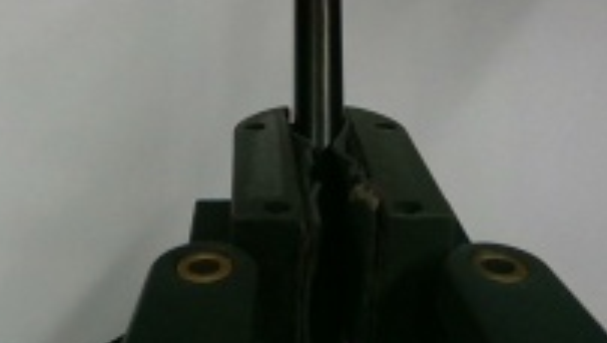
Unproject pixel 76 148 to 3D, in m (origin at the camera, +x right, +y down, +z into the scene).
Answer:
(-0.069, -0.007, 0.194)

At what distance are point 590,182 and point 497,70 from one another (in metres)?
0.05

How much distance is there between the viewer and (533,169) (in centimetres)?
20.5

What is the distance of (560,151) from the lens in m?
0.21

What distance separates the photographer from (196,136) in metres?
0.20

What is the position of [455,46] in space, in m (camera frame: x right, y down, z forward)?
(0.051, -0.042, 0.224)

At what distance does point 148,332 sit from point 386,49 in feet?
0.57

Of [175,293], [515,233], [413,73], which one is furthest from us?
[413,73]

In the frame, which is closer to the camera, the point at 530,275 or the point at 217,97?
the point at 530,275

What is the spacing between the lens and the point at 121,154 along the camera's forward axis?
7.65 inches

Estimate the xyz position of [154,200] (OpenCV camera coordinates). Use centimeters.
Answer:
(-4.4, 0.8, 18.9)

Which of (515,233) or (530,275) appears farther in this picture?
(515,233)

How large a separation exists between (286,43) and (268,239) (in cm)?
15.1

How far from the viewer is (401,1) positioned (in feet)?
0.75

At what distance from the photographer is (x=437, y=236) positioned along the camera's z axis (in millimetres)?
75

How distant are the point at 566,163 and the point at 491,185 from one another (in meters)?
0.03

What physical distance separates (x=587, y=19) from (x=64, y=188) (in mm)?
185

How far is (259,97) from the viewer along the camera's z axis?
208 millimetres

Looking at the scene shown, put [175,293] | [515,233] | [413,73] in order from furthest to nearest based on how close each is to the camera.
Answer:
[413,73] > [515,233] > [175,293]

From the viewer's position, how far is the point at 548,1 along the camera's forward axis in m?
0.24

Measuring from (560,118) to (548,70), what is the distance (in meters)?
0.02

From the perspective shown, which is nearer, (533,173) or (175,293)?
(175,293)

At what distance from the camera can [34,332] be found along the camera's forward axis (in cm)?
16.9
